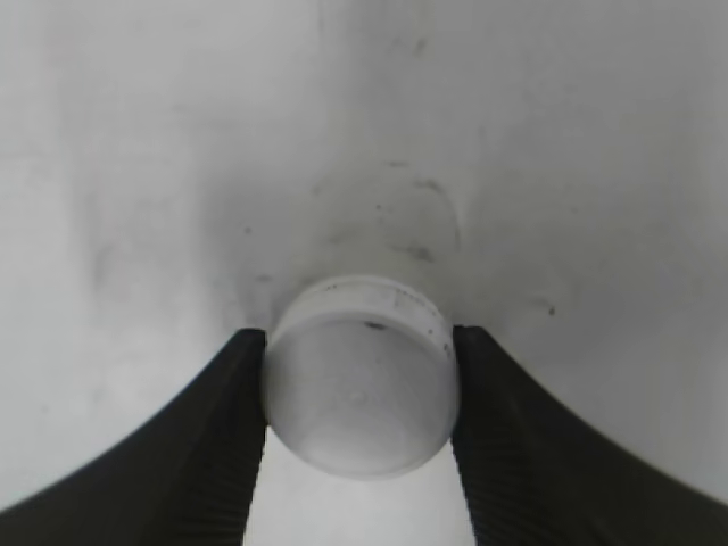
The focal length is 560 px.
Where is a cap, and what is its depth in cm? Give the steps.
Location: (361, 393)
Opposite edges: (360, 275), (360, 478)
Size in the image = 478 - 275 = 203 px
Real size ≈ 3.9 cm
Depth = focal length * real size / size in the image = 560 * 3.9 / 203 = 10.8 cm
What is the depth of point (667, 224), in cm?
10.7
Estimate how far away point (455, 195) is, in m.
0.109
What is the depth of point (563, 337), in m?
0.116
